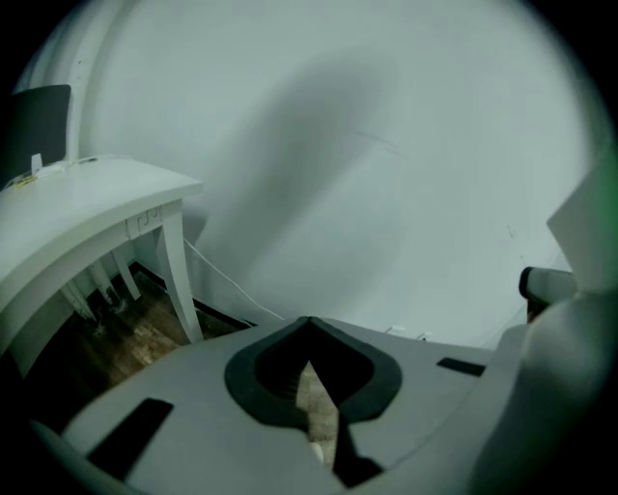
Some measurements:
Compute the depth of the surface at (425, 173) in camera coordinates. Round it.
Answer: around 29 cm
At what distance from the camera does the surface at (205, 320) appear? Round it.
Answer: around 65 cm
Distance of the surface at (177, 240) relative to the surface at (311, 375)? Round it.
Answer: around 92 cm
